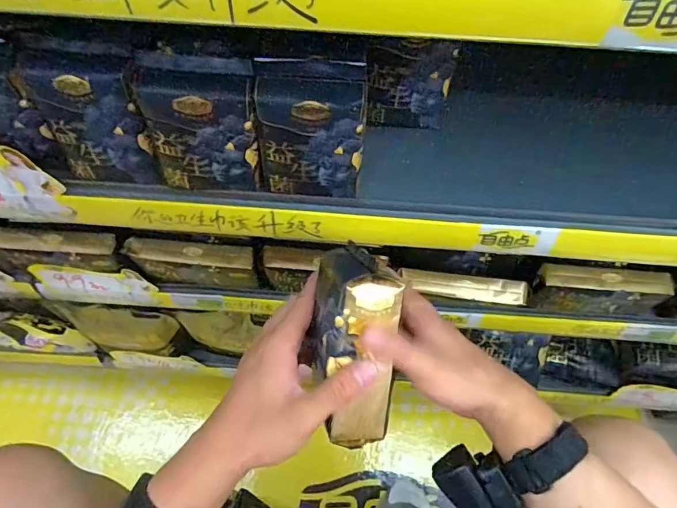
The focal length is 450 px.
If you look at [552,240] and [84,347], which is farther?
[84,347]

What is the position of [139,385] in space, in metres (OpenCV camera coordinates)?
(-0.437, 0.289, 0.981)

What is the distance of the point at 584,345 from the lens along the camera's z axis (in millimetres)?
822

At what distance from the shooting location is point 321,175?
40.9 centimetres

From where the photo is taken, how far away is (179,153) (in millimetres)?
386

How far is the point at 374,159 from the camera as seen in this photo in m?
0.491

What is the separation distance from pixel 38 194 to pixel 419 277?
1.439 ft

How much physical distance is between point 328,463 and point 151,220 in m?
0.686

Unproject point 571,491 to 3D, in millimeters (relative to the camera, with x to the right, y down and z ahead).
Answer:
(152, 155, 293)

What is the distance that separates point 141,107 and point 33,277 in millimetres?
421

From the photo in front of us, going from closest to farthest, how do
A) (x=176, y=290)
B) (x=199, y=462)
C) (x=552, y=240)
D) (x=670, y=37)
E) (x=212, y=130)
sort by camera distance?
1. (x=670, y=37)
2. (x=199, y=462)
3. (x=212, y=130)
4. (x=552, y=240)
5. (x=176, y=290)

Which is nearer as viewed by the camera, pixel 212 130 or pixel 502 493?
pixel 502 493

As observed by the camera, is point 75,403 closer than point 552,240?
No

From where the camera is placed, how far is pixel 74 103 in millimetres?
369

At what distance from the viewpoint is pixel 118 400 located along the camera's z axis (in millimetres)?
960

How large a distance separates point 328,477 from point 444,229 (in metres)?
0.686

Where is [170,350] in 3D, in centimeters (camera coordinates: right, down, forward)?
(-31.0, 17.7, 82.7)

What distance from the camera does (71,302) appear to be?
70.4 centimetres

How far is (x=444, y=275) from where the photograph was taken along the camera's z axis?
0.581 m

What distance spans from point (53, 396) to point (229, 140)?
35.18 inches

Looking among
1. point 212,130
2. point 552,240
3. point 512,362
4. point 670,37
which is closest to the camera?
point 670,37

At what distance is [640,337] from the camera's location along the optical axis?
25.89 inches

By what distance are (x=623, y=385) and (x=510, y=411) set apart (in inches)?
26.16
